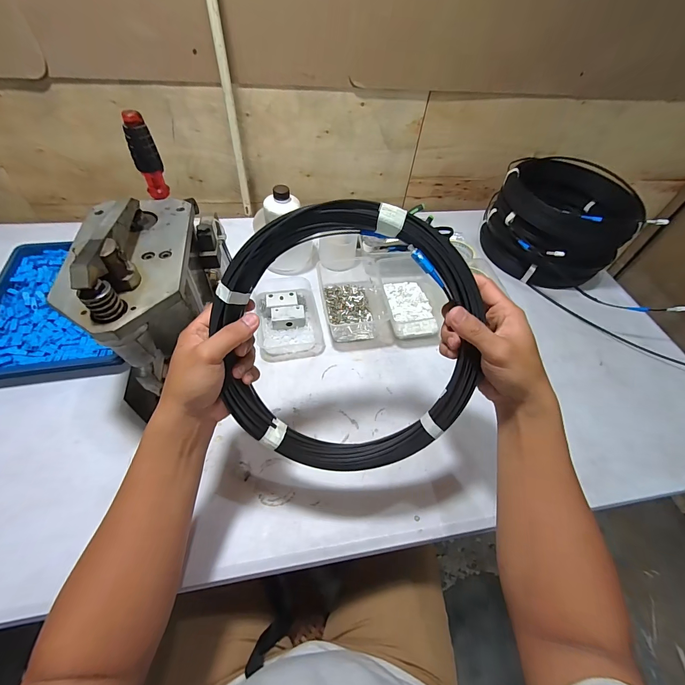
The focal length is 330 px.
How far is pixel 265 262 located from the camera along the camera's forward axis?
0.318 metres

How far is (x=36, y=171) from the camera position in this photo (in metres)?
0.773

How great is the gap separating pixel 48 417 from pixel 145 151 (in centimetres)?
41.6

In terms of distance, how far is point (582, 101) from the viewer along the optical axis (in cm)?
83.8

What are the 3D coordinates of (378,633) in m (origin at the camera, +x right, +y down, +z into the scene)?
(0.052, 0.422, 0.471)

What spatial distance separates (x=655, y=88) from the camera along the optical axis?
831 mm

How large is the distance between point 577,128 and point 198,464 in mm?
1204

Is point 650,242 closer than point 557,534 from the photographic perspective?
No

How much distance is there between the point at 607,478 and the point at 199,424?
0.599 meters

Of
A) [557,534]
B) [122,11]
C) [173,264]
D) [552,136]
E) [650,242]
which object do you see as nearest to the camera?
[557,534]

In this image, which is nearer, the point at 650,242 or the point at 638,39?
the point at 638,39

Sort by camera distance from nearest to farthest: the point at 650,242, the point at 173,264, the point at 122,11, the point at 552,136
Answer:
the point at 173,264 → the point at 122,11 → the point at 552,136 → the point at 650,242

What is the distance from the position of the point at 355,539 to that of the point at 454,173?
0.964 meters

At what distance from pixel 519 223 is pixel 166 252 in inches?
26.79

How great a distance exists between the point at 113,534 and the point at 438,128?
1.021m

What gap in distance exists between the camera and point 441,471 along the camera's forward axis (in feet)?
1.577

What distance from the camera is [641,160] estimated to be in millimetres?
1000

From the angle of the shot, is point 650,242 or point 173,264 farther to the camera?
point 650,242

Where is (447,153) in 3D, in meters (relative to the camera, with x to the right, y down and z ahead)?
(0.291, -0.523, 0.900)

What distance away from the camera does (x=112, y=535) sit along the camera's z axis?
0.939 ft

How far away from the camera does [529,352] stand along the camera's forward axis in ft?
1.012

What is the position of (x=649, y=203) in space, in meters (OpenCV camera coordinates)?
(1.062, -0.482, 1.125)

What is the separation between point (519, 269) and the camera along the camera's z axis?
0.737m
